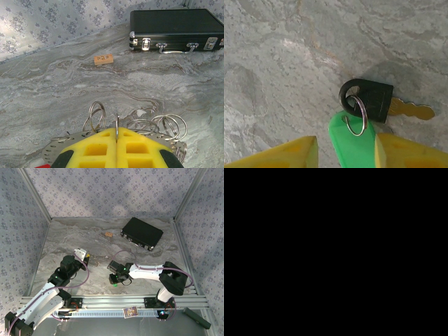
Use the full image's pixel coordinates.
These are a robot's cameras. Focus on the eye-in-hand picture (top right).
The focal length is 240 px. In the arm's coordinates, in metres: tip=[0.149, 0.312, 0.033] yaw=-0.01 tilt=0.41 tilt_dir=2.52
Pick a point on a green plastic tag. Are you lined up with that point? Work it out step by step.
Green plastic tag: at (355, 159)
Going straight down, the gripper lands at: (358, 127)
Gap right in the picture ≈ -0.002 m
Gap up in the picture ≈ -0.018 m
Picture right, in the arm's axes = (cos(yaw), sin(yaw)) = (cos(-0.01), sin(-0.01)) = (1.000, -0.010)
Picture up, in the arm's axes = (-sin(yaw), cos(yaw)) = (0.010, 1.000)
Move = gap right × picture right + gap up × picture up = -0.002 × (1.000, -0.010) + (-0.018) × (0.010, 1.000) = (-0.002, -0.018) m
Target = tip + move = (0.149, 0.312) + (-0.002, -0.018) = (0.147, 0.294) m
Distance to move = √((-0.002)² + (-0.018)²) = 0.018 m
Lined up (within 0.02 m)? 0.018 < 0.02, so yes
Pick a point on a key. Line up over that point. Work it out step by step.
Key: at (375, 100)
Going straight down, the gripper lands at: (358, 127)
Gap right in the picture ≈ 0.008 m
Gap up in the picture ≈ 0.014 m
Picture right, in the arm's axes = (cos(yaw), sin(yaw)) = (cos(-0.01), sin(-0.01)) = (1.000, -0.010)
Picture up, in the arm's axes = (-sin(yaw), cos(yaw)) = (0.010, 1.000)
Move = gap right × picture right + gap up × picture up = 0.008 × (1.000, -0.010) + 0.014 × (0.010, 1.000) = (0.008, 0.014) m
Target = tip + move = (0.149, 0.312) + (0.008, 0.014) = (0.157, 0.326) m
Distance to move = √(0.008² + 0.014²) = 0.016 m
Already lined up (within 0.02 m)? 0.016 < 0.02, so yes
